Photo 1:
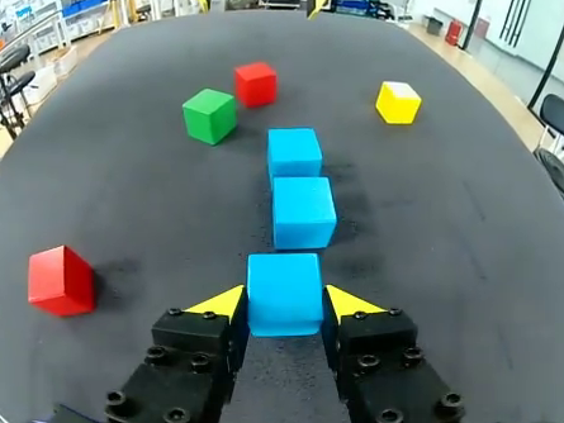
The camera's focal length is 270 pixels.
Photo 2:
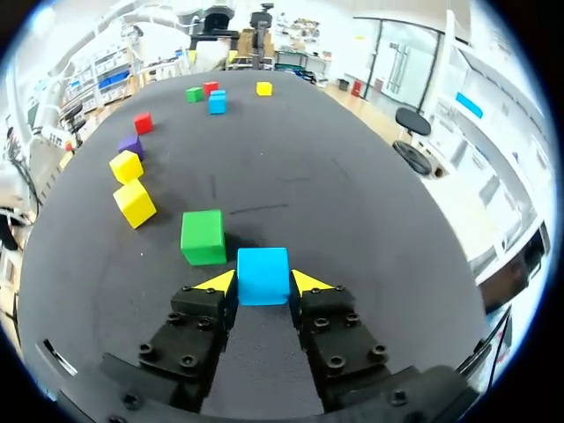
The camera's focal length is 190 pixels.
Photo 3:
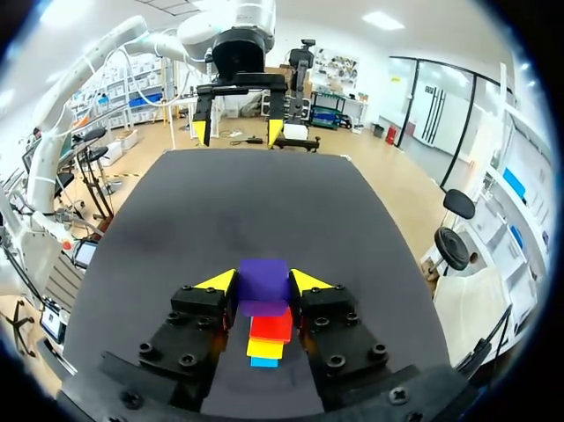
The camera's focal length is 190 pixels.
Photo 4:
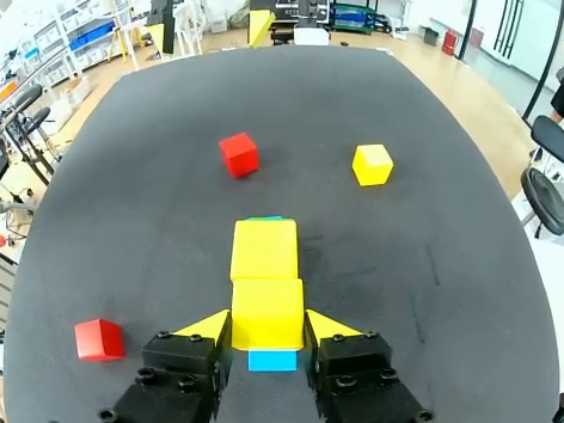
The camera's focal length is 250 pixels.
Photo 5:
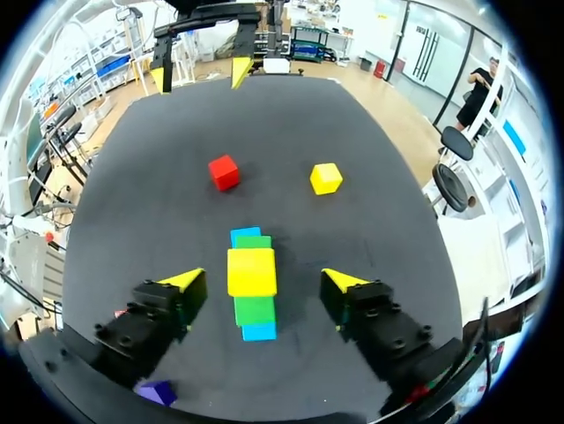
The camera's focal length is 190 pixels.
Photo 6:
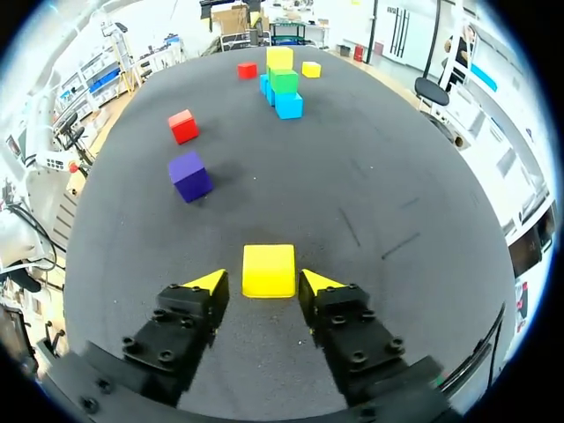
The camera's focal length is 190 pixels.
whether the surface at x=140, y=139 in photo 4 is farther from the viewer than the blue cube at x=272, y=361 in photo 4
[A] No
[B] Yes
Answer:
[B] Yes
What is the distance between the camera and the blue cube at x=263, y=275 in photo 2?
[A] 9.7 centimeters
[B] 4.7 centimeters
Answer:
[A] 9.7 centimeters
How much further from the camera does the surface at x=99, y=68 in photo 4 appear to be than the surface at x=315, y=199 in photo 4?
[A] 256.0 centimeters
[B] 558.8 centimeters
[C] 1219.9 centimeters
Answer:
[A] 256.0 centimeters
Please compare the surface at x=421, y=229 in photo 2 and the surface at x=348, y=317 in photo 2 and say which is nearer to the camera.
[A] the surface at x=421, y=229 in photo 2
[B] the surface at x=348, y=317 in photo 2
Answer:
[B] the surface at x=348, y=317 in photo 2
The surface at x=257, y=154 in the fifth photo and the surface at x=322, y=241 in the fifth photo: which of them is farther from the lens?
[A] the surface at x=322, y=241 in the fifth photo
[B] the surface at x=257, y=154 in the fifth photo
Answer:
[B] the surface at x=257, y=154 in the fifth photo
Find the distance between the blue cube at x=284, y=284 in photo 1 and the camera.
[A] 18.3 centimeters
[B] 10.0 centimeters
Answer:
[B] 10.0 centimeters
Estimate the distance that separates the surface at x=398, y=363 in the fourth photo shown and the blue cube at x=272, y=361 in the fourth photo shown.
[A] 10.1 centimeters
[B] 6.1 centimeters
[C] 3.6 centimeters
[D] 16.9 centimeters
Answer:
[A] 10.1 centimeters
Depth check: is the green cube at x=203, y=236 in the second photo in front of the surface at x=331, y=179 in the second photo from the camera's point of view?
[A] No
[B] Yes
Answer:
[B] Yes
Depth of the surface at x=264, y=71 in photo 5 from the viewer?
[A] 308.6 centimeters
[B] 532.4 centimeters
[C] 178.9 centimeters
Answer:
[C] 178.9 centimeters
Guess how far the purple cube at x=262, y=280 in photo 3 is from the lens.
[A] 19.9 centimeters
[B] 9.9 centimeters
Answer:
[B] 9.9 centimeters
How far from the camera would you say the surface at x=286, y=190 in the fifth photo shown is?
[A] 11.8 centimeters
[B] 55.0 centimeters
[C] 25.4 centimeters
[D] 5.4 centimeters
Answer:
[C] 25.4 centimeters
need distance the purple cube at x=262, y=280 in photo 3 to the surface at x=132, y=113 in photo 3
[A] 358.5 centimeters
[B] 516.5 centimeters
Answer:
[B] 516.5 centimeters
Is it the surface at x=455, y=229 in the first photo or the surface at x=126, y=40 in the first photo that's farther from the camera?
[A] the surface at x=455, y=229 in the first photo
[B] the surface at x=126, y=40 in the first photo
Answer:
[B] the surface at x=126, y=40 in the first photo
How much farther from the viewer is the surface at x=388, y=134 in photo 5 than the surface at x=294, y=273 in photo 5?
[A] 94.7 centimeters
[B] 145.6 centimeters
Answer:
[B] 145.6 centimeters
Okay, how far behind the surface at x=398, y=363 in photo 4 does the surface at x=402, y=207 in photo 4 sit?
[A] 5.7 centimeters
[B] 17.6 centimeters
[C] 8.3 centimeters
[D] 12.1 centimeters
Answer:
[C] 8.3 centimeters
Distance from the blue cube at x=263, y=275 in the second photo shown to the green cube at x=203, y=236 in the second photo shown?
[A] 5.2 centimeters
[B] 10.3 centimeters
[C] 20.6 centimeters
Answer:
[A] 5.2 centimeters
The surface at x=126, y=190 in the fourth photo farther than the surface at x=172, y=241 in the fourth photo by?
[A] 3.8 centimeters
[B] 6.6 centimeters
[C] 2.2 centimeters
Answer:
[A] 3.8 centimeters
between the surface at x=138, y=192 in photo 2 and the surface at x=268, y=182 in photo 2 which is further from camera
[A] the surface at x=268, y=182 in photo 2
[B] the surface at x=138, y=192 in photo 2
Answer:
[A] the surface at x=268, y=182 in photo 2
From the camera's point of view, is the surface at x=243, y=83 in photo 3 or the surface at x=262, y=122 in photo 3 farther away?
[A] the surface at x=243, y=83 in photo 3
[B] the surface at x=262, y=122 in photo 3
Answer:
[B] the surface at x=262, y=122 in photo 3
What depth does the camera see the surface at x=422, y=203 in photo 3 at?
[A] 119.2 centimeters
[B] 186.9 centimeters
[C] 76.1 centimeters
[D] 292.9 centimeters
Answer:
[B] 186.9 centimeters
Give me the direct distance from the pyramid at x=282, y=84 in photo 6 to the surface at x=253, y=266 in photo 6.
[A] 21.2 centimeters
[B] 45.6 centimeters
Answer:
[A] 21.2 centimeters
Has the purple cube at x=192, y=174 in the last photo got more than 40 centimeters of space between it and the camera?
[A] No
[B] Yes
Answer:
[A] No
